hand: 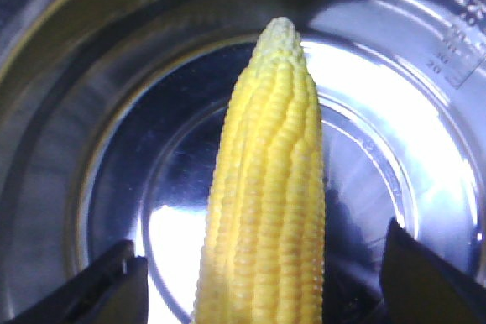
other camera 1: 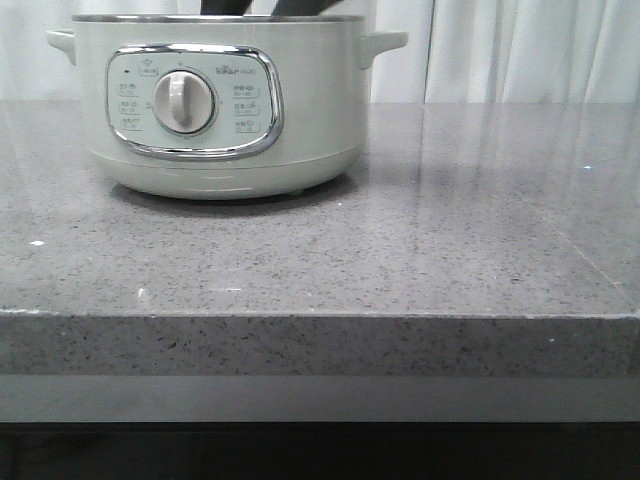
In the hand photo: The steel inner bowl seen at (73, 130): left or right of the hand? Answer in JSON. {"value": "left"}
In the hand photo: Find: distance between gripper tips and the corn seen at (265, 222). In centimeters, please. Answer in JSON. {"value_cm": 3.7}
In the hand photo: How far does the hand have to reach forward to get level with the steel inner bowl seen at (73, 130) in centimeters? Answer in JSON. {"value_cm": 7.6}
